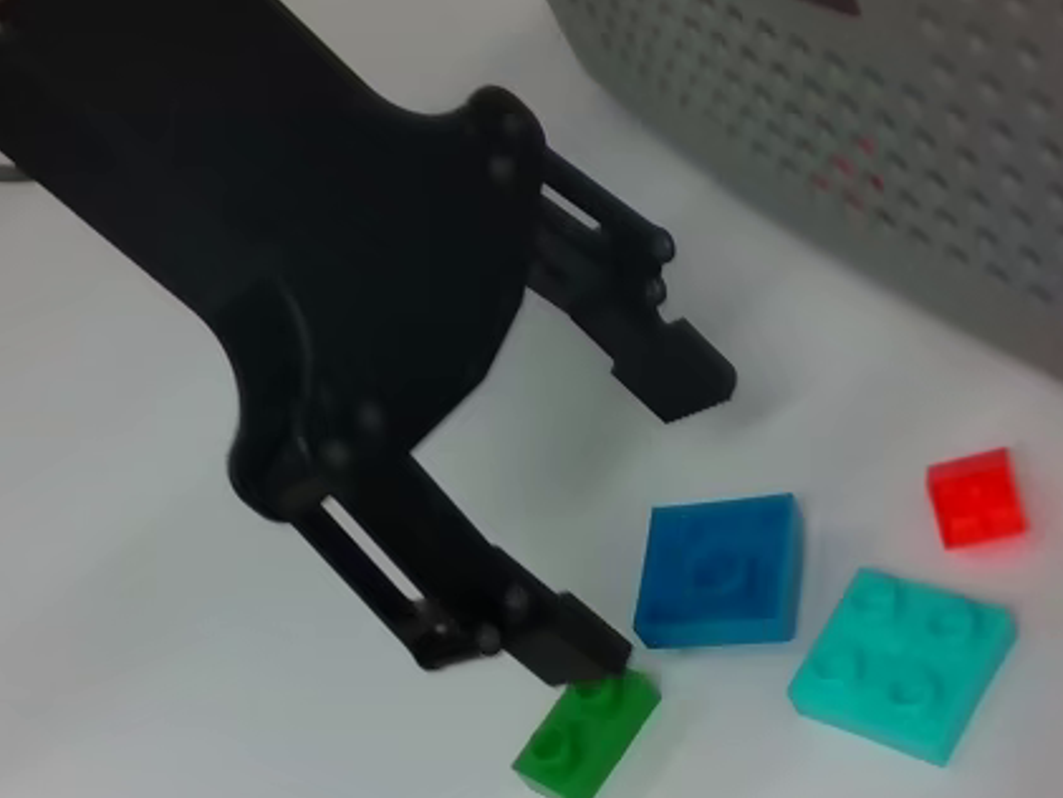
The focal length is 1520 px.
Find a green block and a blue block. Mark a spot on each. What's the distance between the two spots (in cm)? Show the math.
Green block: at (589, 738), depth ≈ 31.6 cm
Blue block: at (720, 571), depth ≈ 32.2 cm
Gap across the image ≈ 4.5 cm
Depth gap = 32.2 - 31.6 = 0.6 cm
Distance = √(gap across the image² + depth gap²) = √(4.5² + 0.6²) = 4.5 cm
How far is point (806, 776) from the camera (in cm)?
30.0
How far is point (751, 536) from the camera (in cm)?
32.3
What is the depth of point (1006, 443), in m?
0.318
